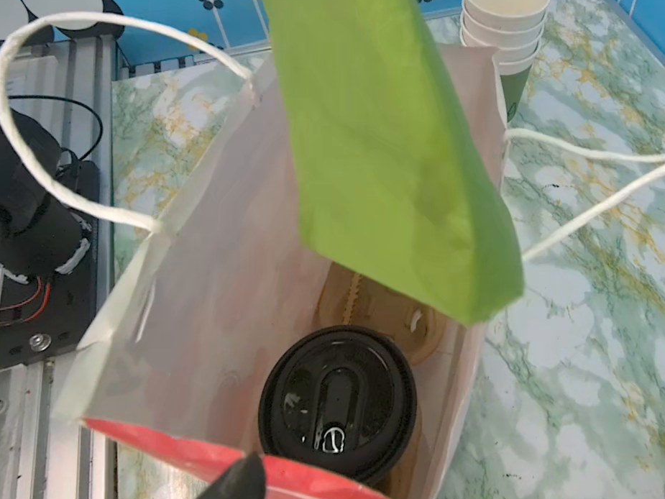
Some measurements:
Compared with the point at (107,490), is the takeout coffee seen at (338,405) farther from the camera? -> No
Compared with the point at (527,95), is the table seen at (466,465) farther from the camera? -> No
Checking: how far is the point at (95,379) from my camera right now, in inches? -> 7.3 inches
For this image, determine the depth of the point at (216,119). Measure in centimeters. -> 61.7 centimeters
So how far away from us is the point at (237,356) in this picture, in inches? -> 11.8 inches
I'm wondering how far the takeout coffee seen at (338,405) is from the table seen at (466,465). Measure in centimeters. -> 16.6 centimeters
